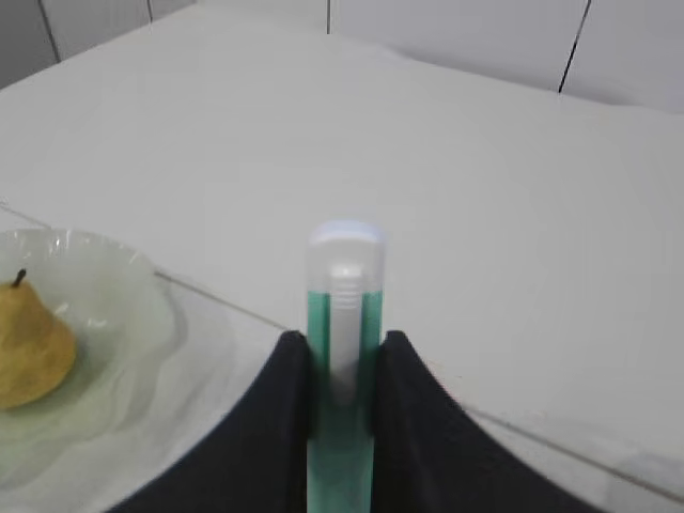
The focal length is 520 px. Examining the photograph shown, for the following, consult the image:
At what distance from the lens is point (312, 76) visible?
825 mm

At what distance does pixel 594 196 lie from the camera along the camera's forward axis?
1.980 ft

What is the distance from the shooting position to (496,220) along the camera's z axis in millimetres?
564

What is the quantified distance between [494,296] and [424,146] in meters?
0.261

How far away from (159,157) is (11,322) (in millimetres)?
330

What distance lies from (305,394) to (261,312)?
364mm

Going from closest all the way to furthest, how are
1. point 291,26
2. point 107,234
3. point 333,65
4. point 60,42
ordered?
point 107,234, point 333,65, point 291,26, point 60,42

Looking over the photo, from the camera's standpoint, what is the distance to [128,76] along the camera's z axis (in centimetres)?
80.3

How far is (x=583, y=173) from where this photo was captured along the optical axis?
2.091 ft

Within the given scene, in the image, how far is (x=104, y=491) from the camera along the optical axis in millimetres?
336

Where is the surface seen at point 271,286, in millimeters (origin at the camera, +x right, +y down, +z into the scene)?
(-66, 46, 479)

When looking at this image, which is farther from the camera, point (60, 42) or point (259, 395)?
point (60, 42)

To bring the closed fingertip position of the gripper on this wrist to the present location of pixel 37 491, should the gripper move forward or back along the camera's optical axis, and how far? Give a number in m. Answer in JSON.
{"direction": "forward", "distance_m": 0.215}

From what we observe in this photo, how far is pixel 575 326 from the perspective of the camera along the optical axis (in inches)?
17.86

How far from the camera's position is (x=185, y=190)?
58.7cm

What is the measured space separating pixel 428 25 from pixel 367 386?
0.852 m

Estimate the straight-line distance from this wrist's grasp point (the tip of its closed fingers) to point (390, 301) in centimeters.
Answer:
35.3

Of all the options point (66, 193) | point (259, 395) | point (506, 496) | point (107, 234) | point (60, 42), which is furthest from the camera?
point (60, 42)

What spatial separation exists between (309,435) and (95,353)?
0.359 meters

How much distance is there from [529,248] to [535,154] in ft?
0.619

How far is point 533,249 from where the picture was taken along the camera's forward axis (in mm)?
530

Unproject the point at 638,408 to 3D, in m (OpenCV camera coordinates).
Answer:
(0.219, 0.128, 0.393)

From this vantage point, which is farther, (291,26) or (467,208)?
(291,26)

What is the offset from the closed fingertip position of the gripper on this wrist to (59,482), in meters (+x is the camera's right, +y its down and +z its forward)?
(-0.183, 0.133, 0.220)

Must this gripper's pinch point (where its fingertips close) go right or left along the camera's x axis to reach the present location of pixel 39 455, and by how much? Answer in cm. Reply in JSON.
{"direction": "left", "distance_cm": 20.1}

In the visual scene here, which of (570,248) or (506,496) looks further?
(570,248)

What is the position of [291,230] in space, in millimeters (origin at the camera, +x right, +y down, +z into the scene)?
(-55, -7, 541)
